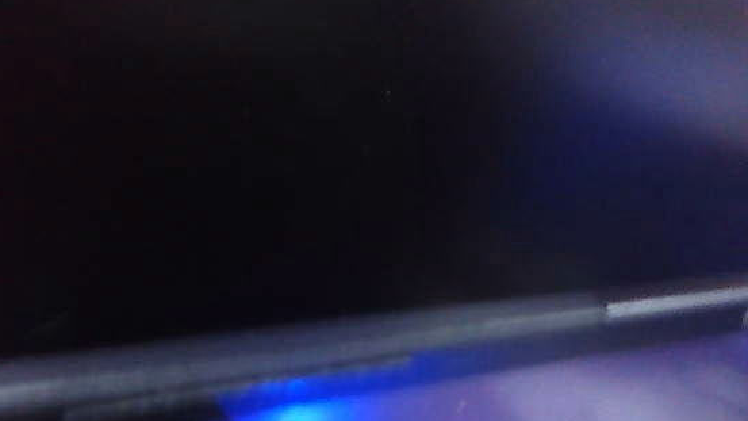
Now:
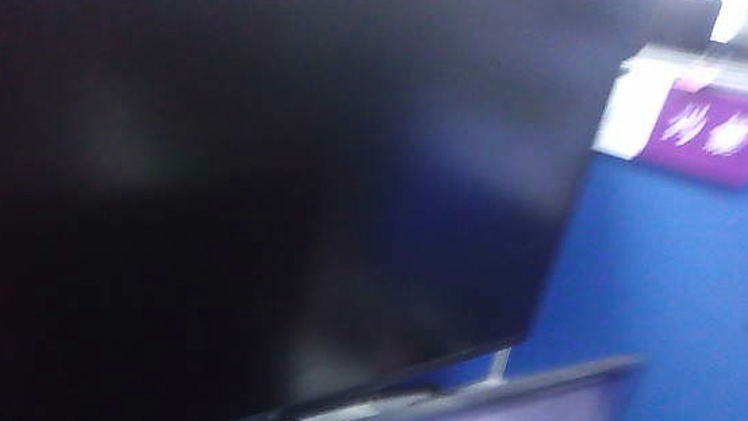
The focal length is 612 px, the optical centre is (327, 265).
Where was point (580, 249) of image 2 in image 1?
out of view
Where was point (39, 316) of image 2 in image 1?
[156, 153]
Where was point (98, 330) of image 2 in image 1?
[238, 194]
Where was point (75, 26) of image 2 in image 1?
out of view
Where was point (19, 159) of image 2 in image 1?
out of view
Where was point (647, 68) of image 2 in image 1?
out of view
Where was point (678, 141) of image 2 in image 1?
out of view
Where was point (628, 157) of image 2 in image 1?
out of view
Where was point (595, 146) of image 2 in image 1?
out of view
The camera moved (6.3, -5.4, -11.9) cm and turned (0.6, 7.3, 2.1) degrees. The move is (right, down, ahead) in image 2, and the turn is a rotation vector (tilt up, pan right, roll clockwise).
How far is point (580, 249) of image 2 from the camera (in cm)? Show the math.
In image 1: out of view, so can't triangulate
Depth ≈ 74.7 cm
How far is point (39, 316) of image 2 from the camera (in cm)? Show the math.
In image 1: (156, 153)
Lens distortion: small
Without the rotation = (156, 153) rotated by (-0.6, -7.3, -2.1) degrees = (65, 163)
Disparity in y = 163 − 316 = -153 px
Pixels from centre = 163 − 265 = -102 px
Depth = (focal length × move down − pixels from centre × move ahead) ÷ disparity = (612 × (-5.4) − (-102) × (-11.9)) ÷ (-153) = (-3304.8 − 1213.8) ÷ (-153) = -4518.6 ÷ (-153) = 29.5 cm
